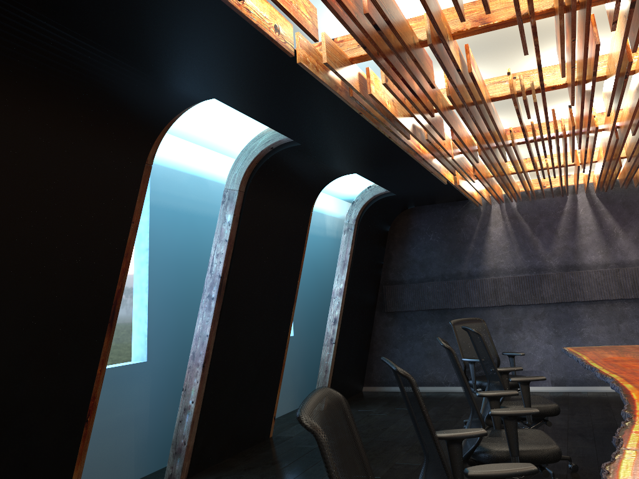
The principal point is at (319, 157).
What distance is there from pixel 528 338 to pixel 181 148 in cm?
607

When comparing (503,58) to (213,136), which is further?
(213,136)

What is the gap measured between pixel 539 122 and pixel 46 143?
3.90 m

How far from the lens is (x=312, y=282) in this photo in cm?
943

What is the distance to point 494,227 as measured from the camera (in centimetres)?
912

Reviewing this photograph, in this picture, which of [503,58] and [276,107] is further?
[503,58]

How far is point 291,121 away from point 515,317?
234 inches

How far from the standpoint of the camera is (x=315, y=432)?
1486 mm

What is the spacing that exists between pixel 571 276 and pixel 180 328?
5945mm

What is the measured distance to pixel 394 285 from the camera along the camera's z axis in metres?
9.59

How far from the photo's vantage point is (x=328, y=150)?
567 cm

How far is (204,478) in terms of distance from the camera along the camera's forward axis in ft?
16.8

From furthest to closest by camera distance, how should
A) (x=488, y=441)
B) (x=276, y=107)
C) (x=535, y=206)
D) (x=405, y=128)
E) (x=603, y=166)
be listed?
(x=535, y=206), (x=603, y=166), (x=405, y=128), (x=276, y=107), (x=488, y=441)

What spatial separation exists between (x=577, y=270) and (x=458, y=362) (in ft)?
19.3

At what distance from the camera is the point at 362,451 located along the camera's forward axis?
6.28 feet

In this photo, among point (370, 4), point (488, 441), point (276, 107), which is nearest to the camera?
point (370, 4)

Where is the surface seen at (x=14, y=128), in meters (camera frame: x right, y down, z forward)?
(-1.80, -0.17, 3.23)

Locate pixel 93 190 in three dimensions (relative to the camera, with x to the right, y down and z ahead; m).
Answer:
(-1.57, 0.23, 3.80)

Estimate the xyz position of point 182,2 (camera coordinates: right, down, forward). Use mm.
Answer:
(-702, -793, 2805)

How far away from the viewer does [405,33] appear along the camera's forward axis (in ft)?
10.4

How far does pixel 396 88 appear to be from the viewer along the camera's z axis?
156 inches

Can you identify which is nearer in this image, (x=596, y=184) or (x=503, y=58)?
(x=503, y=58)

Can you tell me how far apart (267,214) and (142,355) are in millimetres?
1904
